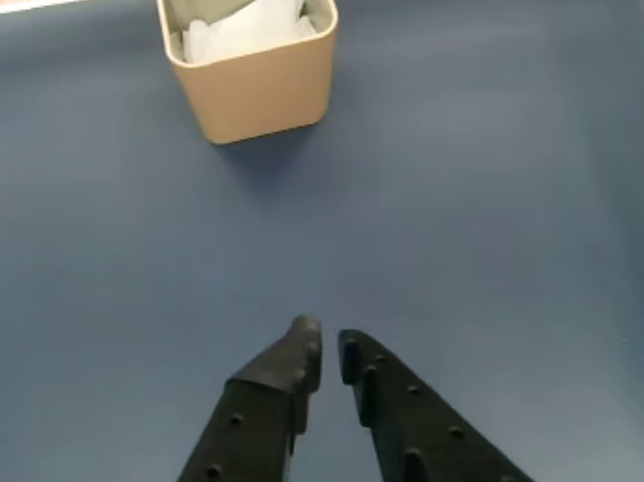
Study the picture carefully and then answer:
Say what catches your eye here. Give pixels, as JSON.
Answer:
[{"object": "box", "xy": [245, 29]}]

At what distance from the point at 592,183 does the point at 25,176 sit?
11.78 inches

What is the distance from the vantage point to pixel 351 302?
9.20 inches

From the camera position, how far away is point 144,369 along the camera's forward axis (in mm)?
221

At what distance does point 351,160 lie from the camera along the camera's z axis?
0.812ft

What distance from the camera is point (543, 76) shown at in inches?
10.47

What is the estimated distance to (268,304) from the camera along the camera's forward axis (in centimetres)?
23.1

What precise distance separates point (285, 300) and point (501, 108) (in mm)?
156

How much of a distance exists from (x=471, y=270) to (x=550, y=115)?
97mm

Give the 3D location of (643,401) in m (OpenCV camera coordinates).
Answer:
(0.141, 0.070, 0.236)

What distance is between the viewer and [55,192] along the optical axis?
0.233 metres

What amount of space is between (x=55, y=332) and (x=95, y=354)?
24 mm

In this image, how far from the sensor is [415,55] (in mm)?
262

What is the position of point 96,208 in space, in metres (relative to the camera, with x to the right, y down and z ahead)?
(-0.120, -0.017, 0.233)

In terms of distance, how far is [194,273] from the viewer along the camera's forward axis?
230 mm
